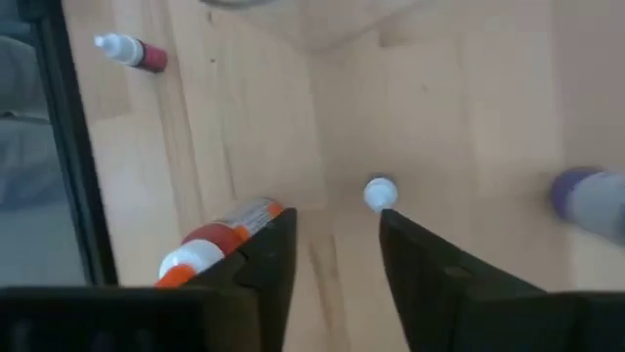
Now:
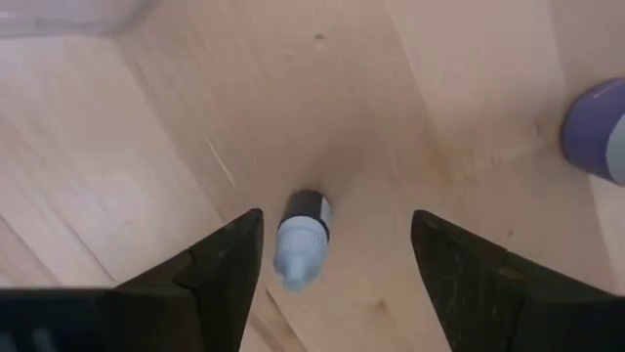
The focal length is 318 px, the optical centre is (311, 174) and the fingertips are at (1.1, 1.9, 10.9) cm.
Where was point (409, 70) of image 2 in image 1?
[468, 123]
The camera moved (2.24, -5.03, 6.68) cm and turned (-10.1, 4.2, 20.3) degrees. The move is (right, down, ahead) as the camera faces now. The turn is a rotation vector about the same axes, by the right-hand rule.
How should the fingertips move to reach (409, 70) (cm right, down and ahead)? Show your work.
Match in image 1: (468, 123)
Lens distortion: small
Without the rotation = (468, 123) rotated by (10.1, -4.2, -20.3) degrees = (411, 17)
Disparity in y = 17 - 70 = -53 px
Pixels from centre = 17 - 174 = -157 px
Depth = (focal length * move down - pixels from centre * move ahead) / disparity = (318 * (-5.03) - (-157) * 6.68) / (-53) = (-1599.54 - (-1048.76)) / (-53) = -550.78 / (-53) = 10.4 cm
Right of the camera = (x - centre x) * depth / focal length = (409 - 311) * 10.4 / 318 = 3.2 cm
Down from the camera = (y - centre y) * depth / focal length = (70 - 174) * 10.4 / 318 = -3.4 cm
From the fingertips = (right, down, depth) - fingertips = (3.2, -3.4, 10.4) - (1.1, 1.9, 10.9) = (2.1, -5.3, -0.5) cm
Between the fingers? no
